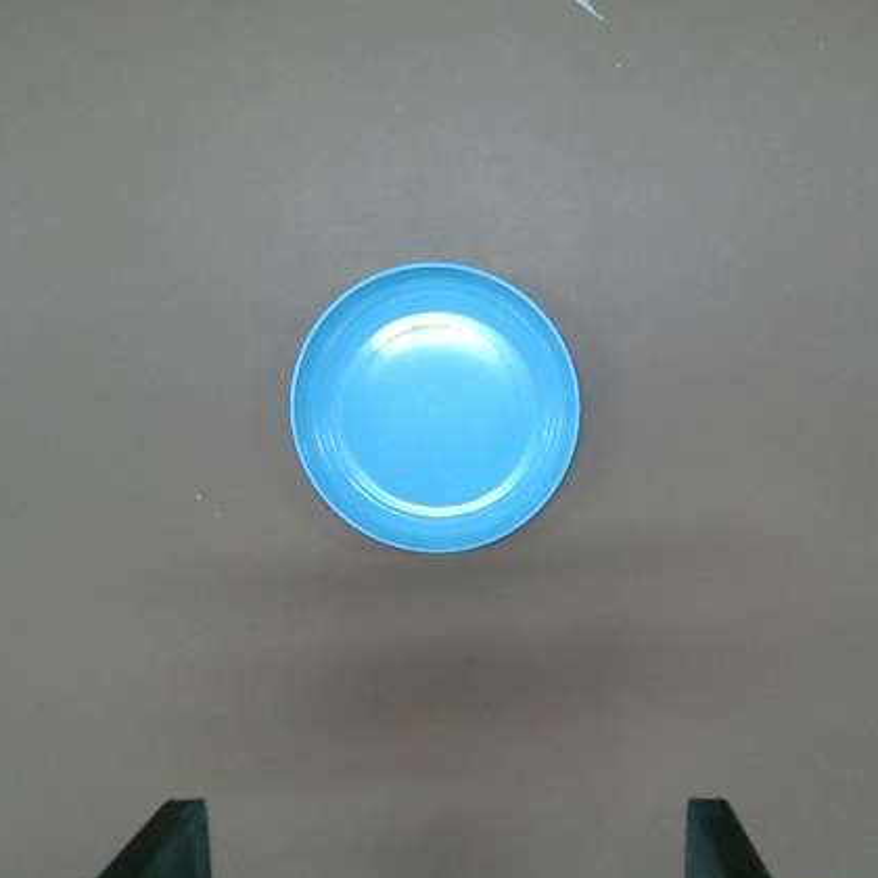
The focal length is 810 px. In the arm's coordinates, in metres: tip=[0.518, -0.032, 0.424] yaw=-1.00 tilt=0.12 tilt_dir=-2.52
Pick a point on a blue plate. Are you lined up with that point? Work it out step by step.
Blue plate: pixel (433, 385)
Where the gripper would land: (483, 475)
Offset right in the image ≈ -0.034 m
Offset up in the image ≈ 0.064 m
Image right, in the arm's axes = (cos(yaw), sin(yaw)) = (cos(-1.00), sin(-1.00)) = (0.540, -0.841)
Image up, in the arm's axes = (-sin(yaw), cos(yaw)) = (0.841, 0.540)
Move = offset right × image right + offset up × image up = -0.034 × (0.540, -0.841) + 0.064 × (0.841, 0.540) = (0.035, 0.063) m
Goal = tip + move = (0.518, -0.032) + (0.035, 0.063) = (0.553, 0.031) m
Distance to move = √(0.035² + 0.063²) = 0.072 m
Lined up (within 0.02 m)? 0.072 ≥ 0.02, so no
